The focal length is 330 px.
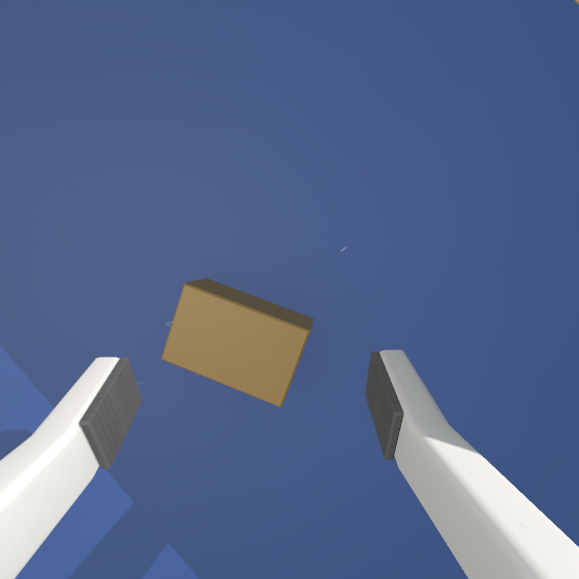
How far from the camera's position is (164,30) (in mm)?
121

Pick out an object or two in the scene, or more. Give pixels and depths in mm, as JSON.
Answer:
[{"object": "block", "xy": [237, 339], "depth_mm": 108}]

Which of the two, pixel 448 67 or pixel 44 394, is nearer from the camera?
pixel 448 67

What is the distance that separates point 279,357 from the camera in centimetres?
10.7

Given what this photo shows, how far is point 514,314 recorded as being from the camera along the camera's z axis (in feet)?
0.384

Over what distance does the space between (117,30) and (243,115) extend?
0.192ft

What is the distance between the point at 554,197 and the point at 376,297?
2.68 inches

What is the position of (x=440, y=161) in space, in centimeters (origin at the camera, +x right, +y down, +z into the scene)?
(5.3, -4.5, 11.5)

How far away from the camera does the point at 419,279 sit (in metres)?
0.120

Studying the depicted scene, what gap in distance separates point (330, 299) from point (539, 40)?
10.9cm

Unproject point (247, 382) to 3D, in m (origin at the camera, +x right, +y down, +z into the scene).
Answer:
(-0.014, 0.031, 0.110)

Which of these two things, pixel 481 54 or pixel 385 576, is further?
pixel 385 576

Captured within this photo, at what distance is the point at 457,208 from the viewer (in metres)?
0.116

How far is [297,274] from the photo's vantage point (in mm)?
125

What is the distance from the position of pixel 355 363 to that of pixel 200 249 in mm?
75

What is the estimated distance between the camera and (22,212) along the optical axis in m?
0.136

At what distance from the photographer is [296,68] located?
11.7 centimetres

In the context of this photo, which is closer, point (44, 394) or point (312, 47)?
point (312, 47)
